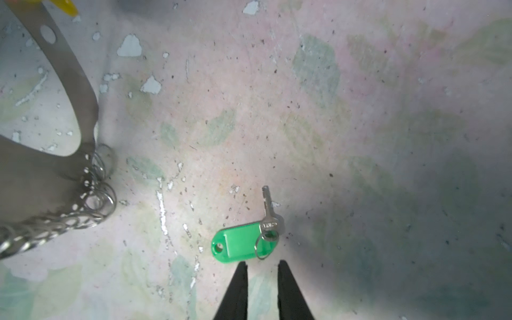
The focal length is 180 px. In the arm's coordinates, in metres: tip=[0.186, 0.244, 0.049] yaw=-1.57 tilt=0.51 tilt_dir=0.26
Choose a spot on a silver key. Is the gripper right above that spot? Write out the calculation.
Silver key: at (269, 222)
Spot straight below the gripper: (265, 243)
Error right in the image: about 0.002 m
Error up in the image: about 0.014 m
Image right, in the arm's axes = (cos(yaw), sin(yaw)) = (cos(-1.57), sin(-1.57)) = (0.001, -1.000)
Image up, in the arm's axes = (-sin(yaw), cos(yaw)) = (1.000, 0.001)
Move = error right * image right + error up * image up = 0.002 * (0.001, -1.000) + 0.014 * (1.000, 0.001) = (0.014, -0.002) m
Goal = tip + move = (0.186, 0.244) + (0.014, -0.002) = (0.200, 0.242) m
Distance to move = sqrt(0.014^2 + (-0.002)^2) = 0.014 m
Lined up (within 0.02 m)? 0.014 < 0.02, so yes
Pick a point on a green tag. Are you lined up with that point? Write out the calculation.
Green tag: at (233, 241)
Spot straight below the gripper: (265, 243)
Error right in the image: about -0.023 m
Error up in the image: about 0.001 m
Image right, in the arm's axes = (cos(yaw), sin(yaw)) = (cos(-1.57), sin(-1.57)) = (0.001, -1.000)
Image up, in the arm's axes = (-sin(yaw), cos(yaw)) = (1.000, 0.001)
Move = error right * image right + error up * image up = -0.023 * (0.001, -1.000) + 0.001 * (1.000, 0.001) = (0.001, 0.023) m
Goal = tip + move = (0.186, 0.244) + (0.001, 0.023) = (0.187, 0.267) m
Distance to move = sqrt(0.001^2 + 0.023^2) = 0.023 m
Lined up (within 0.02 m)? 0.023 >= 0.02, so no
